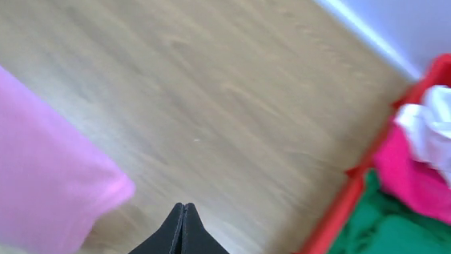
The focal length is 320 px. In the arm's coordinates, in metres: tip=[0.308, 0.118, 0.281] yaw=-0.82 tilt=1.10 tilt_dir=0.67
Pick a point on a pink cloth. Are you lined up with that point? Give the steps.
Pink cloth: at (407, 179)
Where the gripper would land if it went straight down: (160, 229)
Gap right in the picture ≈ 0.280 m
Gap up in the picture ≈ 0.053 m
Picture right, in the arm's axes = (cos(yaw), sin(yaw)) = (cos(-0.82), sin(-0.82)) = (0.682, -0.731)
Picture up, in the arm's axes = (-sin(yaw), cos(yaw)) = (0.731, 0.682)
Move = gap right × picture right + gap up × picture up = 0.280 × (0.682, -0.731) + 0.053 × (0.731, 0.682) = (0.230, -0.169) m
Goal = tip + move = (0.308, 0.118) + (0.230, -0.169) = (0.538, -0.051) m
Length of the move = √(0.230² + (-0.169)²) = 0.285 m
Lined up (within 0.02 m)? 0.285 ≥ 0.02, so no
